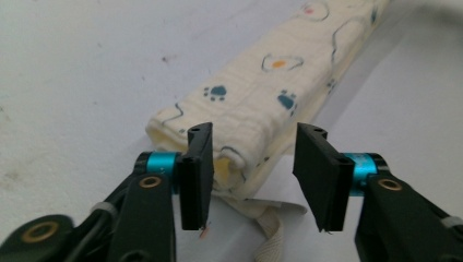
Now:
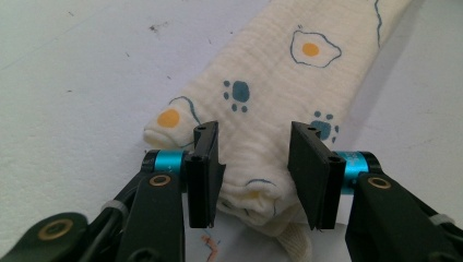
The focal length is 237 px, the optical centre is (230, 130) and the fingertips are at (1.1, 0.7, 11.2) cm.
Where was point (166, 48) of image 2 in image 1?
[174, 74]
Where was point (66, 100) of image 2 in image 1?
[91, 110]
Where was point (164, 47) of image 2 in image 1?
[172, 74]
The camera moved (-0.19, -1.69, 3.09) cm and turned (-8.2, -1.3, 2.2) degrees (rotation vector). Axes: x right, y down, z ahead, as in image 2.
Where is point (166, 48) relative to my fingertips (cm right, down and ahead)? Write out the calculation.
Same point in image 1: (174, 74)
Lens distortion: small
Without the rotation = (174, 74) rotated by (8.2, 1.3, -2.2) degrees = (174, 39)
Parallax in y = 39 - 48 = -9 px, too small to triangulate
Estimated depth: about 15.1 cm
Right of the camera = (x - centre x) * depth / focal length = (166 - 230) * 15.1 / 237 = -4.1 cm
Down from the camera = (y - centre y) * depth / focal length = (48 - 130) * 15.1 / 237 = -5.2 cm
From the fingertips = (right, down, depth) - fingertips = (-4.1, -5.2, 15.1) - (1.1, 0.7, 11.2) = (-5.2, -5.9, 3.9) cm
Between the fingers? no
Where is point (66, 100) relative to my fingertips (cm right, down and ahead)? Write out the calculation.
Same point in image 1: (91, 110)
Lens distortion: small
Without the rotation = (91, 110) rotated by (8.2, 1.3, -2.2) degrees = (94, 81)
Parallax in x = 94 - 66 = 28 px
Pixels from centre = 94 - 230 = -136 px
Depth = (focal length * move right - pixels from centre * move ahead) / parallax = (237 * (-0.19) - (-136) * 3.09) / 28 = (-45.03 - (-420.24)) / 28 = 375.21 / 28 = 13.4 cm
Right of the camera = (x - centre x) * depth / focal length = (66 - 230) * 13.4 / 237 = -9.3 cm
Down from the camera = (y - centre y) * depth / focal length = (100 - 130) * 13.4 / 237 = -1.7 cm
From the fingertips = (right, down, depth) - fingertips = (-9.3, -1.7, 13.4) - (1.1, 0.7, 11.2) = (-10.4, -2.4, 2.2) cm
Between the fingers? no
